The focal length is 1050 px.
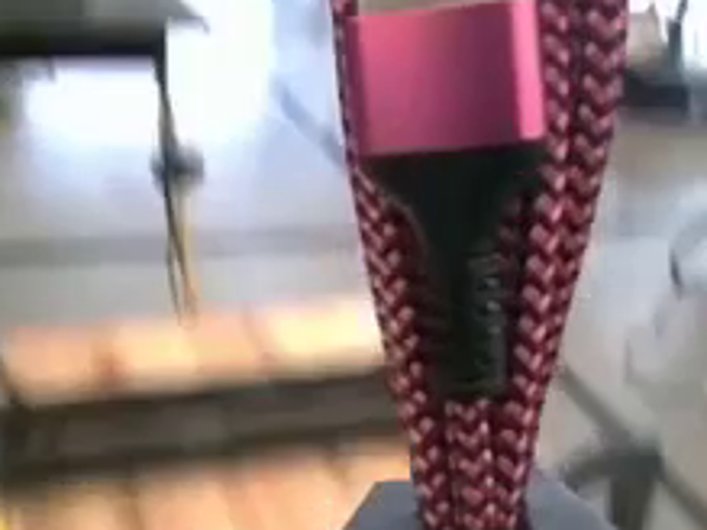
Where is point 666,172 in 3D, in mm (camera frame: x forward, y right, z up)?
(3946, 1165, 337)

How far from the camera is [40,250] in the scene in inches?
112.65

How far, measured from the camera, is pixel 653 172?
392.8cm

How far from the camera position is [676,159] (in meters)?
4.114

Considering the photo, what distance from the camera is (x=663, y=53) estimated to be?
468.9 cm

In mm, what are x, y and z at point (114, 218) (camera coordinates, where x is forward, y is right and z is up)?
(3072, -695, 132)

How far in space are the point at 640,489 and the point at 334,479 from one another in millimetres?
192

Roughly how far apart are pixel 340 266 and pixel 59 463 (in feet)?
7.793

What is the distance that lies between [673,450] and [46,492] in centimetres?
188.5

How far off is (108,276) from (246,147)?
1146mm

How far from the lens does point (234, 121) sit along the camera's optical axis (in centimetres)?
400.4

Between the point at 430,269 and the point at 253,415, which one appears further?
the point at 253,415

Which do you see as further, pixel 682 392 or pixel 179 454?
pixel 682 392

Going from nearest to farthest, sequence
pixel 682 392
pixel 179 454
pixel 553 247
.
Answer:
pixel 553 247, pixel 179 454, pixel 682 392

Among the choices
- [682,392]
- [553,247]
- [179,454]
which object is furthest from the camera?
[682,392]

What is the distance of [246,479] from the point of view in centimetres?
63.0

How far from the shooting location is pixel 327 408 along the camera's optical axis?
2.249ft

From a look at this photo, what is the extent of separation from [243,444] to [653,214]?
3.093m

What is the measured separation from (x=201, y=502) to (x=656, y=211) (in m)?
3.186

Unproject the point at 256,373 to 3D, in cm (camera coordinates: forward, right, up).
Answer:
(71.6, -6.6, -7.5)

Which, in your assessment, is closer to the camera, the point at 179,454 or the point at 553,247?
the point at 553,247

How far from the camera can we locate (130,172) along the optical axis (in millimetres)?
3382

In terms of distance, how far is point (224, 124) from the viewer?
3952 millimetres
